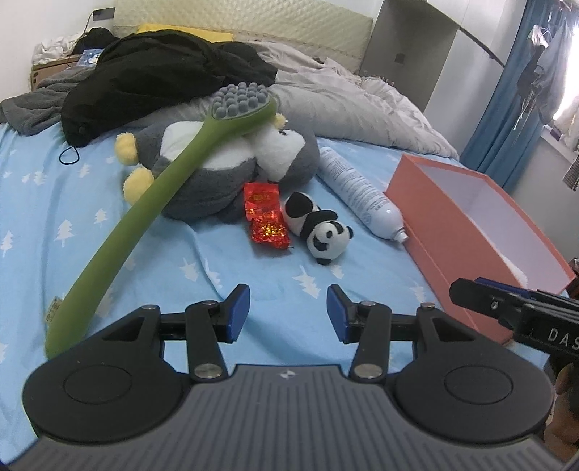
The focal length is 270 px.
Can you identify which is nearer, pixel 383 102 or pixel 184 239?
pixel 184 239

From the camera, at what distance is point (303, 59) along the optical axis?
996mm

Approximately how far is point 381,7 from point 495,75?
45.59 inches

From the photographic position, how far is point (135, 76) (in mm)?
404

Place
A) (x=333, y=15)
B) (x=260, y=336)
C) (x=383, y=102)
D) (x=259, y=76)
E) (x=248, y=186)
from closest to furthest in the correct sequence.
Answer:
1. (x=260, y=336)
2. (x=248, y=186)
3. (x=259, y=76)
4. (x=383, y=102)
5. (x=333, y=15)

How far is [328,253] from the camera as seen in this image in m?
0.348

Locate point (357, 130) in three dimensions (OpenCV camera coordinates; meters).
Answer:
(0.180, -0.257, 0.671)

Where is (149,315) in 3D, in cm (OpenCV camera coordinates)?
(-5.1, 3.2, 8.6)

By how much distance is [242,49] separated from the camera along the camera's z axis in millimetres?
793

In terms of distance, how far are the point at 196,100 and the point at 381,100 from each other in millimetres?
822

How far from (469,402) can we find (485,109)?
8.907ft

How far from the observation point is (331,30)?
1.553 m

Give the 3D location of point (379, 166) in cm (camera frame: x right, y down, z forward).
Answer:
(22.4, -15.4, 64.0)

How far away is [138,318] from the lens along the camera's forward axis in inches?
3.29

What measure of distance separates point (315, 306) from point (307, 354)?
0.065 metres

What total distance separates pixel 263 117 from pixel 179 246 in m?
0.210

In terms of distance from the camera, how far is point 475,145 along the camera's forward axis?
2.011 m

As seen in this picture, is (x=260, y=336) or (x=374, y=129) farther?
(x=374, y=129)

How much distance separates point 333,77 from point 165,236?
3.097ft

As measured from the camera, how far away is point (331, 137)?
26.86 inches

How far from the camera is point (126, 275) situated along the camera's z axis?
10.15 inches

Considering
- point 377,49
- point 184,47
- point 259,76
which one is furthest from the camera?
point 377,49

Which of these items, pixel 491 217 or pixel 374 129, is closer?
pixel 491 217
